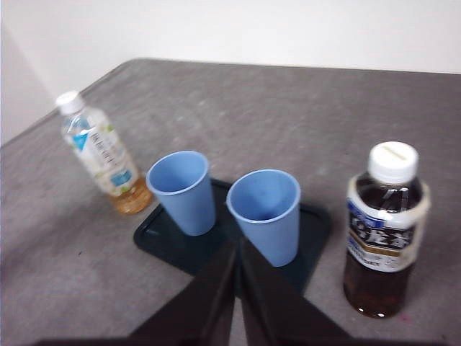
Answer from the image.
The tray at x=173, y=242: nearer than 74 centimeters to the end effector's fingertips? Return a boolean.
True
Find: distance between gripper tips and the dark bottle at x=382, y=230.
17.7 centimeters.
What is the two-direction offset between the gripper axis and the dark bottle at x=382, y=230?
11.5 centimeters to the right, then 6.4 centimeters down.
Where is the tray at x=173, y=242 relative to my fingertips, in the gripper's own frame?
9.1 centimeters to the left, then 19.4 centimeters down, then 29.8 centimeters forward.
